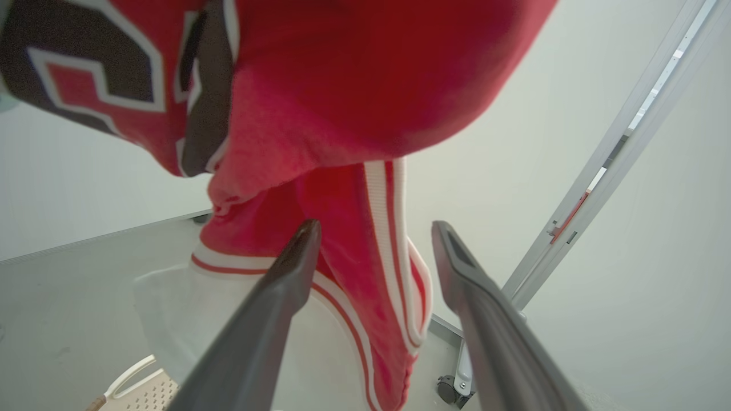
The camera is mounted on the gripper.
the surface at (634, 73) depth estimate:
57.0 cm
the surface at (595, 73) depth estimate:
59.8 cm
lens-to-surface at (527, 221) distance:
71.6 cm
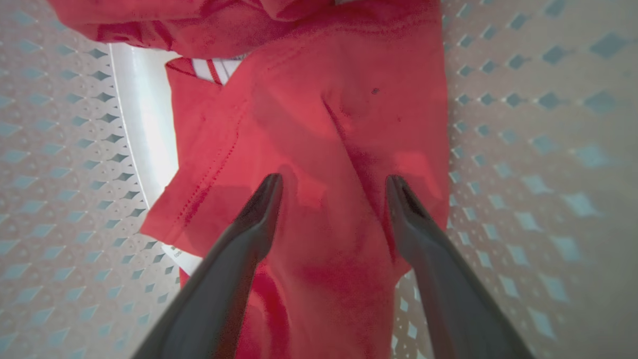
the surface at (82, 271) depth estimate:
12.5 cm
the surface at (199, 143) depth estimate:
15.5 cm
lens-to-surface at (100, 338) distance:
12.4 cm
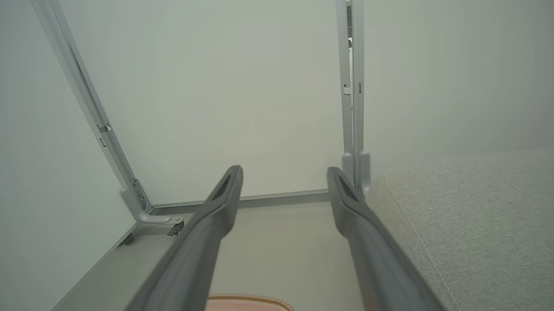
the surface at (109, 68) depth estimate:
79.2 cm
the surface at (279, 294) depth estimate:
60.5 cm
lens-to-surface at (185, 197) distance:
100.6 cm
